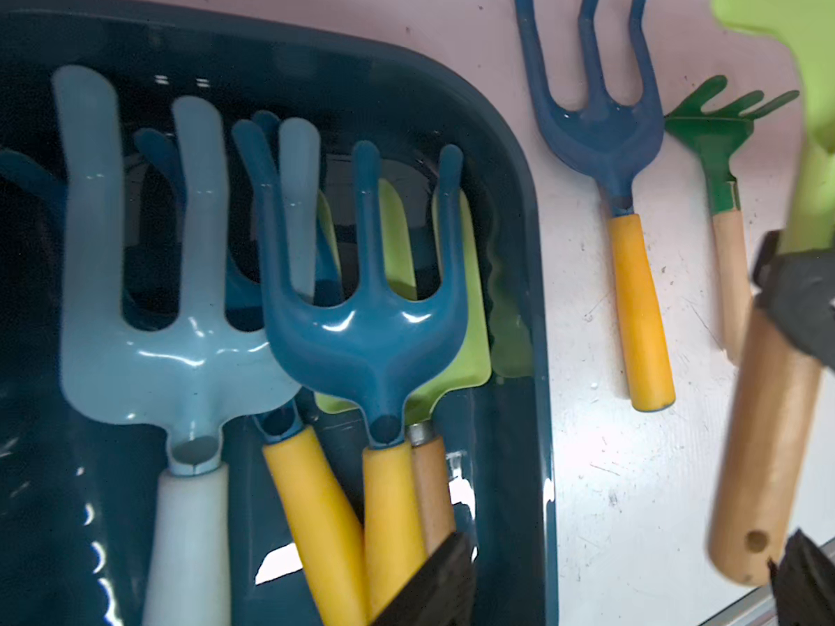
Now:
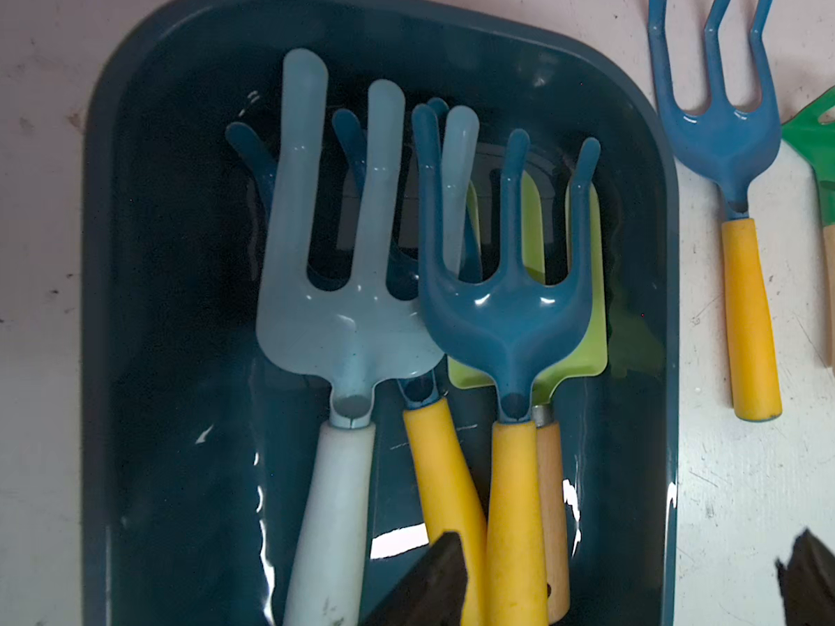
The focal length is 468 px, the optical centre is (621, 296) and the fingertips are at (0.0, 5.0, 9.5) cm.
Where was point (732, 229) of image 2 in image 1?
[618, 225]
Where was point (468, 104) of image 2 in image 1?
[303, 114]
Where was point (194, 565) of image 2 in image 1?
out of view
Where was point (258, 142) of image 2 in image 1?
[39, 170]
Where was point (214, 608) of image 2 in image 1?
out of view
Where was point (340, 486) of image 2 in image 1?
[188, 537]
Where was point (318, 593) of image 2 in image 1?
out of view
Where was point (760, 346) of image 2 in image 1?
[649, 339]
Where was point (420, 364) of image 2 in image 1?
[275, 397]
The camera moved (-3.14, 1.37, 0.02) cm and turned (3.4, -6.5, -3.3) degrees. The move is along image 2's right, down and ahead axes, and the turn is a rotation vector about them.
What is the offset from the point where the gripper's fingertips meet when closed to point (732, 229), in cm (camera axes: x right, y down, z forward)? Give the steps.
Match in image 1: (618, 225)
Lens distortion: small
Corrected for the turn = (618, 225) rotated by (-3.4, 6.5, 3.3) degrees = (674, 254)
Parallax in x = 674 - 732 = -58 px
Pixels from centre = 674 - 621 = 53 px
Depth = (focal length * move right - pixels from centre * move ahead) / parallax = (468 * (-3.14) - 53 * 0.02) / (-58) = (-1469.52 - 1.06) / (-58) = -1470.58 / (-58) = 25.4 cm
Right of the camera: about 6.0 cm
Down from the camera: about -3.4 cm
Offset = (right, down, depth) - fingertips = (6.0, -3.4, 25.4) - (0.0, 5.0, 9.5) = (6.0, -8.4, 15.9) cm
Between the fingers? no
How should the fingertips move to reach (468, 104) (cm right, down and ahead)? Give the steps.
Match in image 1: (303, 114)
Lens distortion: small
Corrected for the turn = (303, 114) rotated by (-3.4, 6.5, 3.3) degrees = (390, 141)
Parallax in x = 390 - 468 = -78 px
Pixels from centre = 390 - 621 = -231 px
Depth = (focal length * move right - pixels from centre * move ahead) / parallax = (468 * (-3.14) - (-231) * 0.02) / (-78) = (-1469.52 - (-4.62)) / (-78) = -1464.9 / (-78) = 18.8 cm
Right of the camera: about -6.2 cm
Down from the camera: about -7.2 cm
Offset = (right, down, depth) - fingertips = (-6.2, -7.2, 18.8) - (0.0, 5.0, 9.5) = (-6.2, -12.2, 9.3) cm
Between the fingers? no
